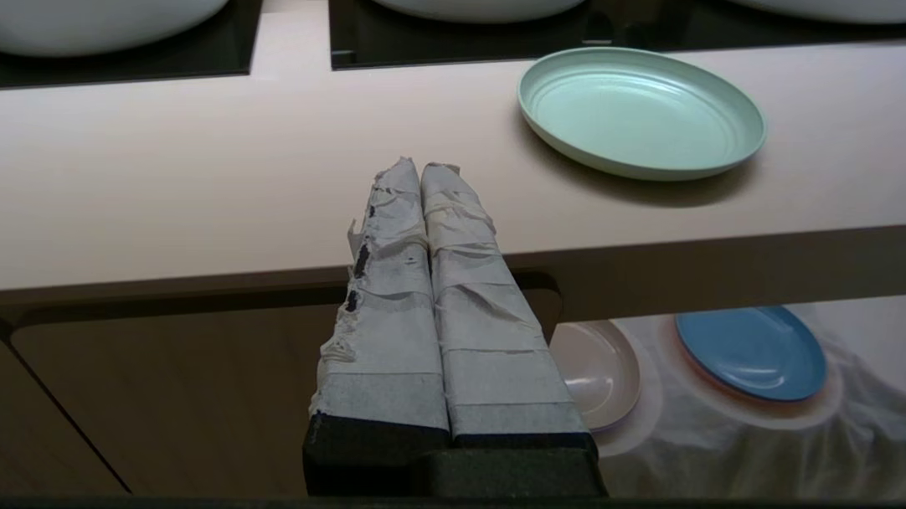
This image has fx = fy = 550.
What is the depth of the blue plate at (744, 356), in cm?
79.2
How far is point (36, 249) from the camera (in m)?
0.383
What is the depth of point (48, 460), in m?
0.484
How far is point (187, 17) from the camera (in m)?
0.612
